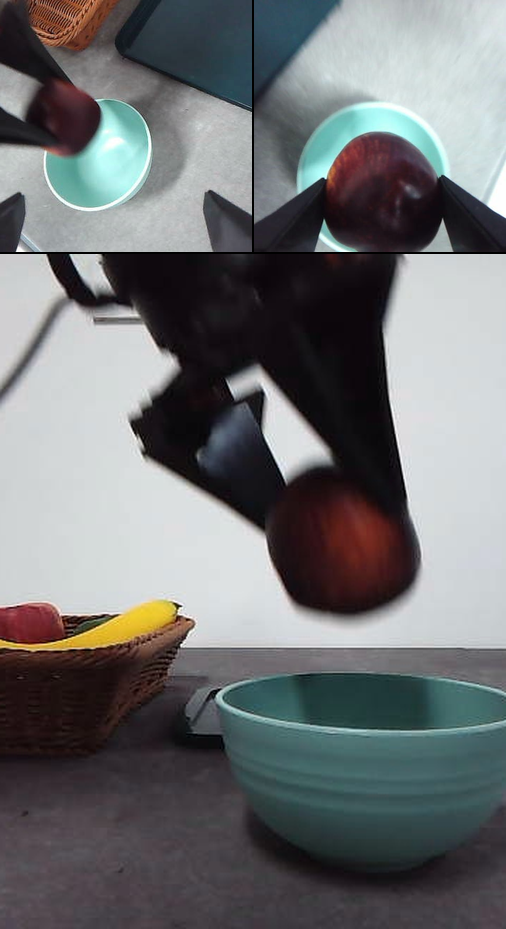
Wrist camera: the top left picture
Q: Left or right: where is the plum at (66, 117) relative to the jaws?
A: Looks like left.
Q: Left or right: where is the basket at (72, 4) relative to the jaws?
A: Looks like left.
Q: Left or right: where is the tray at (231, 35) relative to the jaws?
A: Looks like right.
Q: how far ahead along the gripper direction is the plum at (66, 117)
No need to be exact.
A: That'd be 12 cm.
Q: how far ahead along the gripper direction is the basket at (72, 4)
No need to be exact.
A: 43 cm along the approach axis.
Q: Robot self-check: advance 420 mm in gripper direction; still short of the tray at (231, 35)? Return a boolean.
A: false
